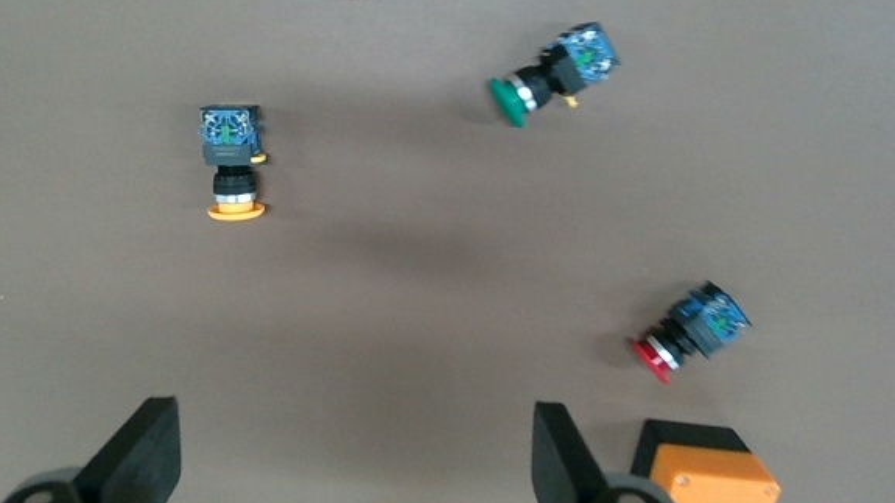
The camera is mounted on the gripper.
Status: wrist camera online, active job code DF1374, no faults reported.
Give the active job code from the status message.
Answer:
DF1374
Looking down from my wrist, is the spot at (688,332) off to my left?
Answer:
no
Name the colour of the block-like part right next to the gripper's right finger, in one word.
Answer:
Orange
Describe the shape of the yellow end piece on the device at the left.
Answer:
Round and flat, like a disc
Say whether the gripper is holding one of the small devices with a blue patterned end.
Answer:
No, the gripper isn't holding any of them.
